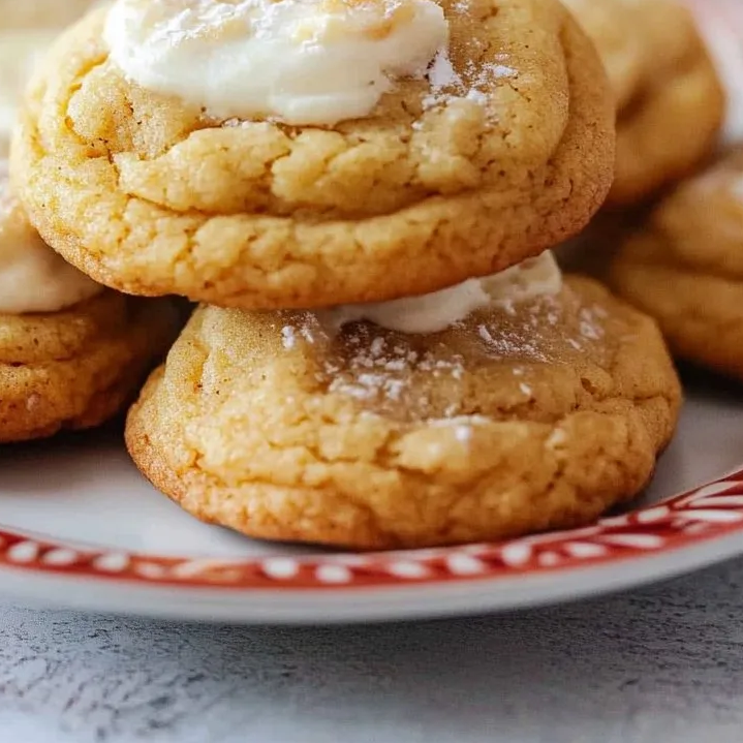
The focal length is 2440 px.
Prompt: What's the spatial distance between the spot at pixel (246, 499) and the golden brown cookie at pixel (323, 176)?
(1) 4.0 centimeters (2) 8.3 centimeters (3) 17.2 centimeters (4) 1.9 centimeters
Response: (1) 4.0 centimeters

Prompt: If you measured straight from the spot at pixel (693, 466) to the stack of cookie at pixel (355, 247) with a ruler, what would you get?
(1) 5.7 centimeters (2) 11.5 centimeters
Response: (1) 5.7 centimeters

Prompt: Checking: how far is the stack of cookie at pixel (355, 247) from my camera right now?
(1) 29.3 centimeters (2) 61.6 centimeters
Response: (1) 29.3 centimeters

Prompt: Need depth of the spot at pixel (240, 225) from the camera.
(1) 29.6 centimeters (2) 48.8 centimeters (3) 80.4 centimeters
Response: (1) 29.6 centimeters

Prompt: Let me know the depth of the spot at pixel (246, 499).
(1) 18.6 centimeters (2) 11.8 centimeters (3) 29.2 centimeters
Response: (3) 29.2 centimeters

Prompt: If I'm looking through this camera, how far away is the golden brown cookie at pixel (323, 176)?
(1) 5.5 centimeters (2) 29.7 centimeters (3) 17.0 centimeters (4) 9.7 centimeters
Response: (2) 29.7 centimeters

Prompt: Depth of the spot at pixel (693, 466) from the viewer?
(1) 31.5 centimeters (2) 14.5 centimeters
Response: (1) 31.5 centimeters

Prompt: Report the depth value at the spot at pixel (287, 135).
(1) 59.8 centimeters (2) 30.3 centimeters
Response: (2) 30.3 centimeters

